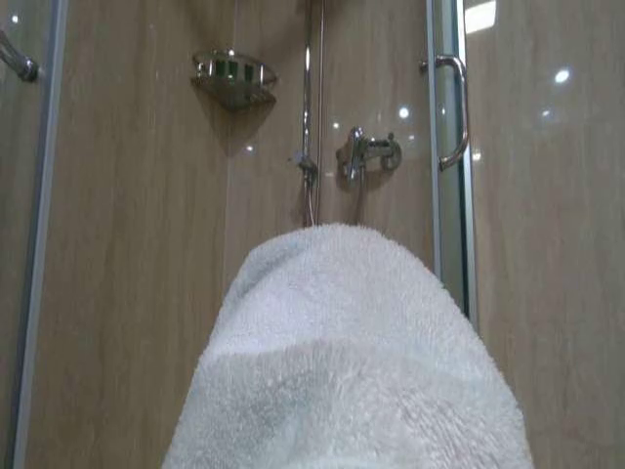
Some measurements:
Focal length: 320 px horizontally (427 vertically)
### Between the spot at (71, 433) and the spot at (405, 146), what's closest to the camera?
the spot at (71, 433)

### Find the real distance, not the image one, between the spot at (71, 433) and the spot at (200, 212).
~60 cm

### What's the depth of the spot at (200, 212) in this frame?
~114 cm

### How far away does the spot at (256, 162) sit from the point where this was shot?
~122 cm

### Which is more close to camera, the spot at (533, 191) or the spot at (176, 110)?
the spot at (533, 191)

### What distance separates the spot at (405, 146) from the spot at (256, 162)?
~56 cm

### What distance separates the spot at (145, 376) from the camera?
~93 cm

